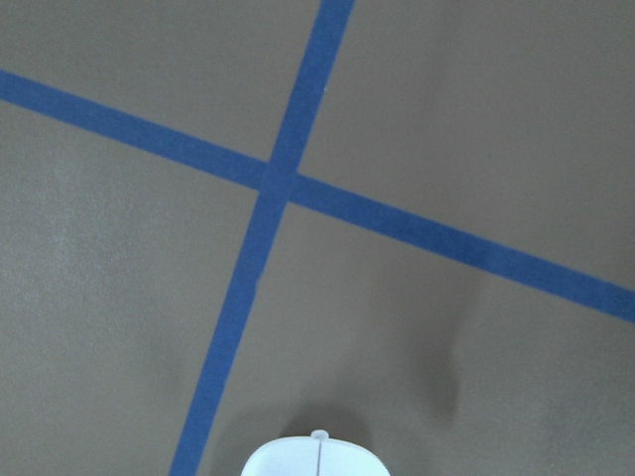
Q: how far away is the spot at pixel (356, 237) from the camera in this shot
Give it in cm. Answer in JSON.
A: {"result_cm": 16.6}
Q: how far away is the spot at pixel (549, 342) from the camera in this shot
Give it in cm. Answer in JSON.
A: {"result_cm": 16.5}
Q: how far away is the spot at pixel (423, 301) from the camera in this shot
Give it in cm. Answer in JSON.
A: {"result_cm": 16.7}
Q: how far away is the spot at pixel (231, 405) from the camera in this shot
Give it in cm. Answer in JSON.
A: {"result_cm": 17.8}
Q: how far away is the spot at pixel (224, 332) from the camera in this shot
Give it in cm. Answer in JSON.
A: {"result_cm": 17.5}
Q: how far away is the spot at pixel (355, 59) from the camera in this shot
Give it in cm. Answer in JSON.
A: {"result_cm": 15.8}
